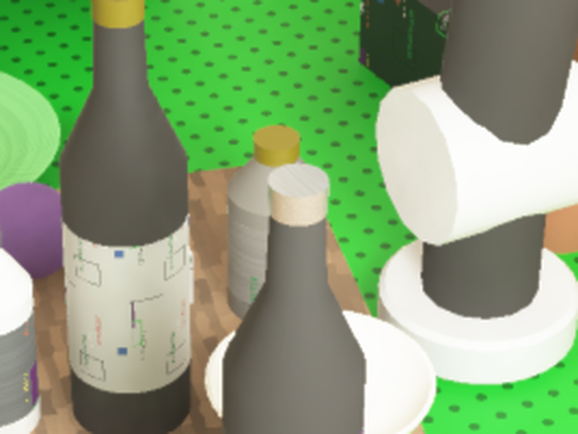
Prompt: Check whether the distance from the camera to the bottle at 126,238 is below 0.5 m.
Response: No

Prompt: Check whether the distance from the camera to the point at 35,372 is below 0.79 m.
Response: No

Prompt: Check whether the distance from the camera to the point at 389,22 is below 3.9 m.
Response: Yes

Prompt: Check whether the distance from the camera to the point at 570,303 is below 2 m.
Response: Yes

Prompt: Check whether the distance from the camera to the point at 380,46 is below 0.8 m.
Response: No

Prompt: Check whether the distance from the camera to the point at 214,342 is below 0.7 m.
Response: No

